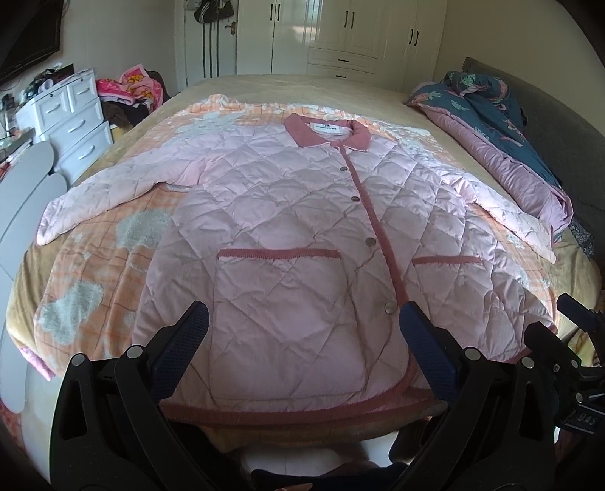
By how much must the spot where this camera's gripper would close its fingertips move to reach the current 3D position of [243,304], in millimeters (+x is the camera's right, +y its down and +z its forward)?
(-60, 31, 97)

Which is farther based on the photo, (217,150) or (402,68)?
(402,68)

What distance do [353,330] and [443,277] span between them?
15.5 cm

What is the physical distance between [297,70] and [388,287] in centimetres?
276.7

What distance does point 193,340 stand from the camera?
8.8 centimetres

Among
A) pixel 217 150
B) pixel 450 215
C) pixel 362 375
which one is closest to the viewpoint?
pixel 362 375

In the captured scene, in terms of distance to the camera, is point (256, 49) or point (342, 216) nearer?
point (342, 216)

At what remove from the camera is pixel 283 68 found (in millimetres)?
2127

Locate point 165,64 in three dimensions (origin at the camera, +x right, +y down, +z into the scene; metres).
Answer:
(-1.809, -2.330, 1.998)

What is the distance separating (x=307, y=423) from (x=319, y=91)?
134.0 centimetres

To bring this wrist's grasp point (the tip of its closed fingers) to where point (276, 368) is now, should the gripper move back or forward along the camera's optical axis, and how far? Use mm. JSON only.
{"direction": "forward", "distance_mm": 60}

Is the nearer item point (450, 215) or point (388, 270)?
point (388, 270)

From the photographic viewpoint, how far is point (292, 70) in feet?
7.08

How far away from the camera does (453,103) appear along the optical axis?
35.61 inches

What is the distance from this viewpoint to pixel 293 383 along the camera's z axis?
185 mm

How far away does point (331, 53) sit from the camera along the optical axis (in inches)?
78.87

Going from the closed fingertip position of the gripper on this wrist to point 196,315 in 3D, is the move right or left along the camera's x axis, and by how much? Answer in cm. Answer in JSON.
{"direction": "left", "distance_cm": 4.8}

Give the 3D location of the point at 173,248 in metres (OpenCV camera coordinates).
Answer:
(-0.161, 0.010, 0.259)

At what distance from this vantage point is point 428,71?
6.769ft

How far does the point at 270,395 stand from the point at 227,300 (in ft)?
0.35

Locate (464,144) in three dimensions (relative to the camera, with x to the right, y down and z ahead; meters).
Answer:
(0.736, -0.438, 0.800)

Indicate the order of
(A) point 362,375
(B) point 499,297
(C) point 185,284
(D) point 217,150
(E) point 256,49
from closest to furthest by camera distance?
(A) point 362,375 → (C) point 185,284 → (B) point 499,297 → (D) point 217,150 → (E) point 256,49

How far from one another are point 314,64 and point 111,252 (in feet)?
9.09

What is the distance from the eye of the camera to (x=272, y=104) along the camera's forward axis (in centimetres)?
73.8

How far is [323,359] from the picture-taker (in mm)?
200

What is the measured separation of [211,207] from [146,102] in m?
1.96

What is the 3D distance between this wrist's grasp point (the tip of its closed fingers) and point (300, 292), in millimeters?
112
